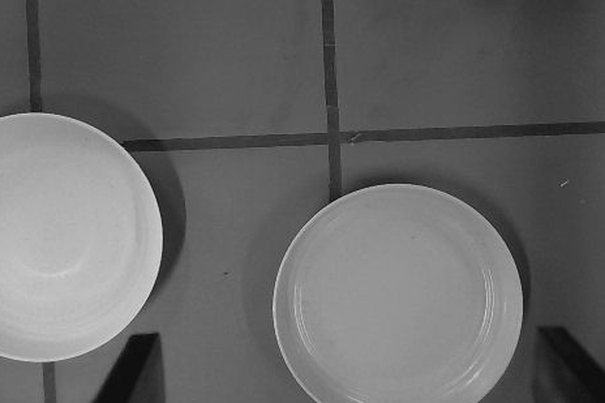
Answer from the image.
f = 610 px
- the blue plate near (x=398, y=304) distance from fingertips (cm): 36.5
